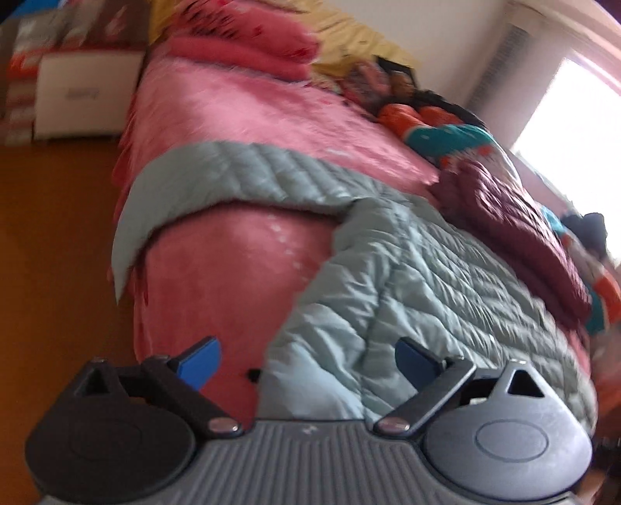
Q1. Estimate the distance that separates pixel column 82, row 287 and pixel column 347, row 474.
Options: 375 mm | 804 mm
A1. 804 mm

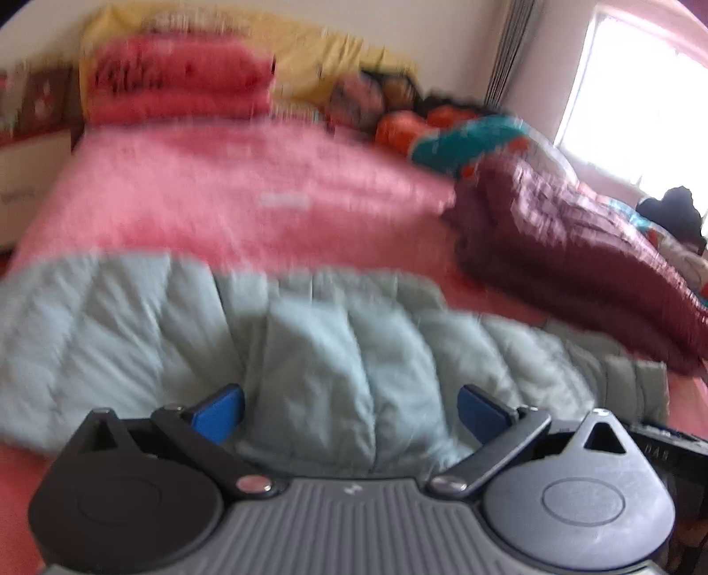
Q2. Estimate the distance that separates pixel column 296, row 330 and pixel column 233, row 210.
Options: 292 mm | 165 mm | 516 mm
A2. 292 mm

